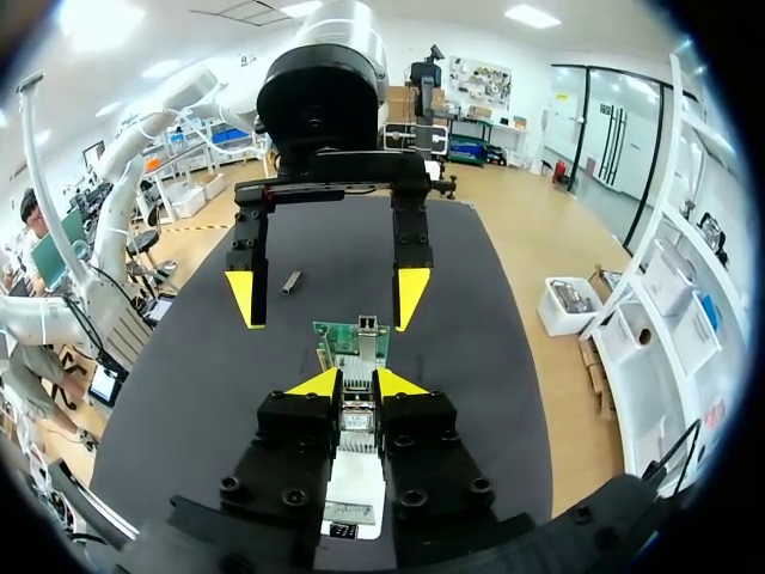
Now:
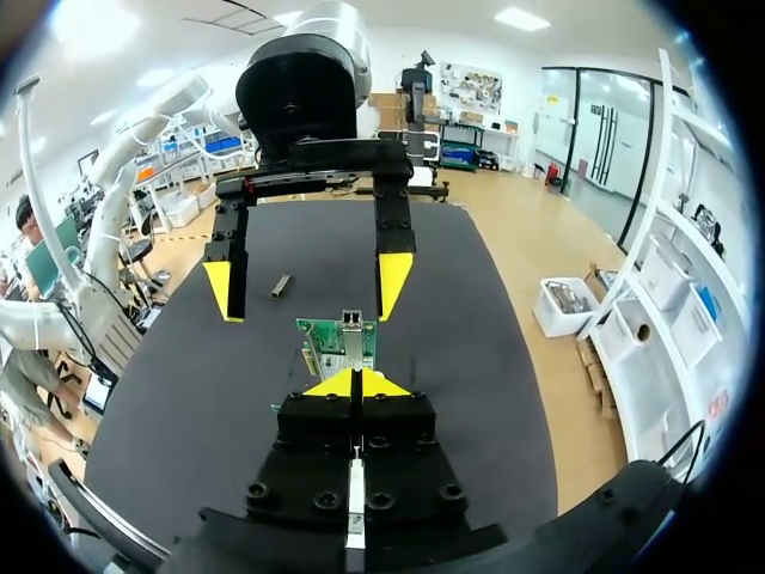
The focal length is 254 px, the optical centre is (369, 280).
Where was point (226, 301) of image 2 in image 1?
[249, 310]
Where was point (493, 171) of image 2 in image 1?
[500, 166]
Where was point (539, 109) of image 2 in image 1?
[548, 106]
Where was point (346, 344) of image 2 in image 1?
[360, 346]
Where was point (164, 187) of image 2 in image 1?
[170, 177]
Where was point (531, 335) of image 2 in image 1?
[534, 334]
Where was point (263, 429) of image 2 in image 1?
hidden
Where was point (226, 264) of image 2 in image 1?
[249, 274]
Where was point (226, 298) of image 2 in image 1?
[249, 307]
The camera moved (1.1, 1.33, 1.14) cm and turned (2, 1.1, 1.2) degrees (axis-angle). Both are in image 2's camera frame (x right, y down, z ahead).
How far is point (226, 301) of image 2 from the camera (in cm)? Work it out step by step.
Same point in image 1: (249, 310)
Lens distortion: too large to triangulate
Depth ~ 13.4 cm
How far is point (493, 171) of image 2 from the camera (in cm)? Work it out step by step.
Same point in image 1: (500, 166)
Lens distortion: too large to triangulate
Depth ~ 354.0 cm
